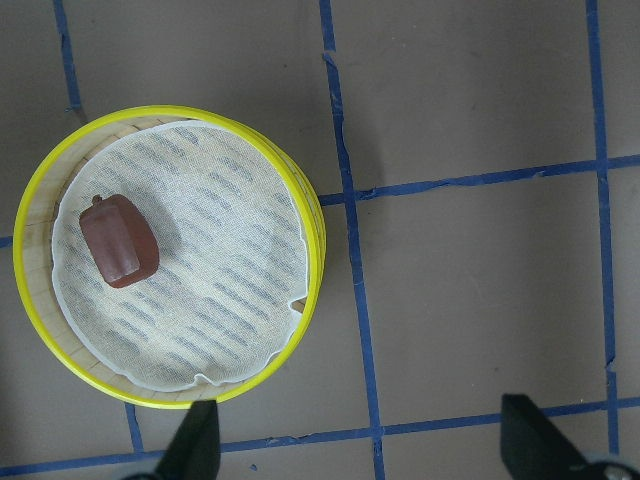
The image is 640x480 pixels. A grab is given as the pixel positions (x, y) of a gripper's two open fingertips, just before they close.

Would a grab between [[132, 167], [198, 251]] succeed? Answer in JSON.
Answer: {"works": false, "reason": "misses"}

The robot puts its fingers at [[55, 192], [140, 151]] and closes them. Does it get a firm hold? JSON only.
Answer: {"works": false, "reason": "misses"}

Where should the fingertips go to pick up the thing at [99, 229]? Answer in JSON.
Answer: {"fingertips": [[88, 259], [173, 221]]}

